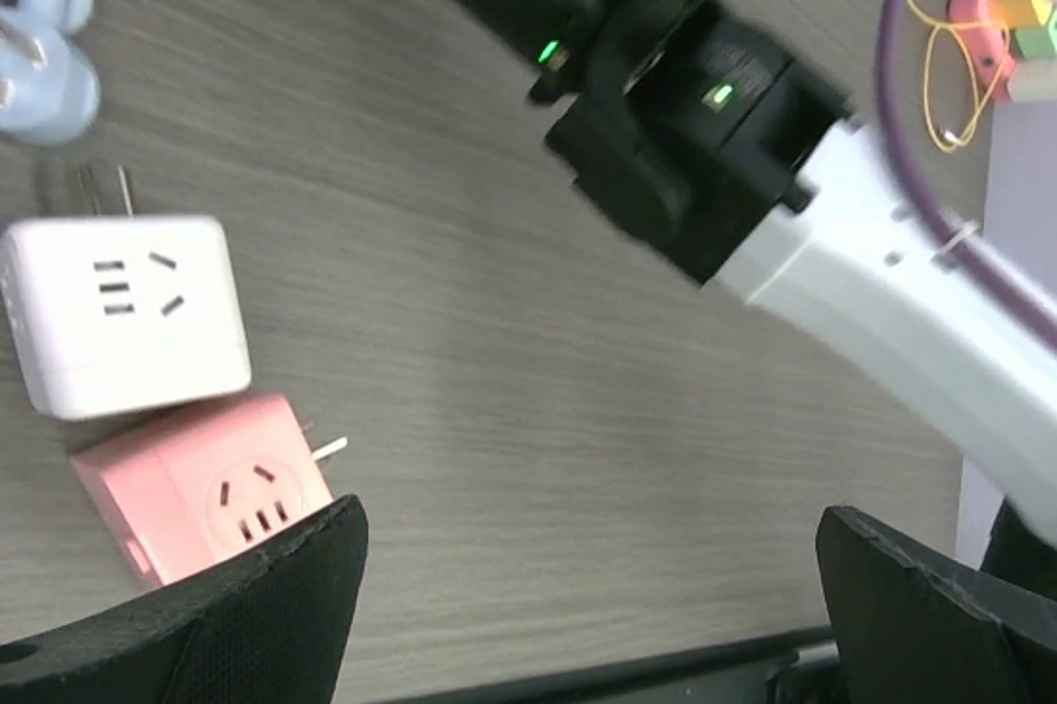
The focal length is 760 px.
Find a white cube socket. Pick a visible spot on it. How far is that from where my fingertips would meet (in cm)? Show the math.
Where the fingertips would meet: pixel (598, 511), depth ≈ 14.9 cm
White cube socket: pixel (121, 304), depth ≈ 21.8 cm
Forward = object depth − fingertip depth = 21.8 − 14.9 = 6.9 cm
Right of the fingertips ≈ -14.1 cm
Down from the fingertips ≈ -5.2 cm
Total distance = √(forward² + right² + down²) = √(6.9² + (-14.1)² + (-5.2)²) = 16.5 cm
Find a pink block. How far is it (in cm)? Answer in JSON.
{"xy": [188, 490], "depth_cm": 23.2}
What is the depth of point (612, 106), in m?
0.234
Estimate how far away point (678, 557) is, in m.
0.487
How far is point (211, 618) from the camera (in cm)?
8.9
